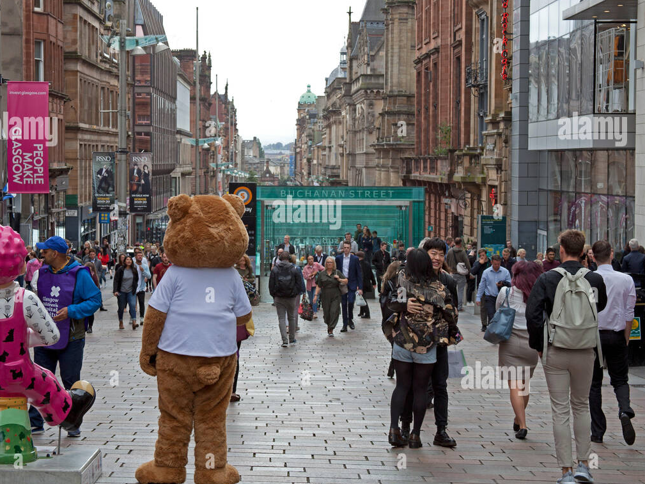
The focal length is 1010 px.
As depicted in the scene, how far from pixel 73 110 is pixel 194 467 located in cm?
4632

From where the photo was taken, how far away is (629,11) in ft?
74.5

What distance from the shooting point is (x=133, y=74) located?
261 feet

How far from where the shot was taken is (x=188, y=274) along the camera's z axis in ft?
23.5

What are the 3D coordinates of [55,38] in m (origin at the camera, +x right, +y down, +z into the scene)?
(-11.78, -8.99, 44.55)

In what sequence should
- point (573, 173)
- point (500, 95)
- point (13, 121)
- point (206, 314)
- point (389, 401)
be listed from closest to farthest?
1. point (206, 314)
2. point (389, 401)
3. point (13, 121)
4. point (573, 173)
5. point (500, 95)

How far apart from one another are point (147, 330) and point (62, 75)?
42.2 meters

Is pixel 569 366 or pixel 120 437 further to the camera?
pixel 120 437

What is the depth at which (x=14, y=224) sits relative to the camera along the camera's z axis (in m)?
15.6

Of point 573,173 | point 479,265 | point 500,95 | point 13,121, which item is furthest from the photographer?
point 500,95

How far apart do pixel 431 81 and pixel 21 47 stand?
23680mm

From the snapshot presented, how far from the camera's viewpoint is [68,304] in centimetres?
910

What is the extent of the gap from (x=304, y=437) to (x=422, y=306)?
1.75 meters

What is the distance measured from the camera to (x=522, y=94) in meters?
32.4

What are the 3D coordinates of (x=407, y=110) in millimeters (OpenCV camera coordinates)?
(6256, -9692, 74796)

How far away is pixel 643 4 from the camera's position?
2144cm

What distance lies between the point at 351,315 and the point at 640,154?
7293 mm

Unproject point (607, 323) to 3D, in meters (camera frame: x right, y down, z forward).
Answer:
(2.59, 0.74, 9.25)

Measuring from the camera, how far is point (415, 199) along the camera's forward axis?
29108 mm

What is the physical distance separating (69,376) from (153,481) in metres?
2.43

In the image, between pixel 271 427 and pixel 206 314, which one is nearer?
pixel 206 314

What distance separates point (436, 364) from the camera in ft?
30.4

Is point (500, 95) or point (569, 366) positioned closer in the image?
point (569, 366)
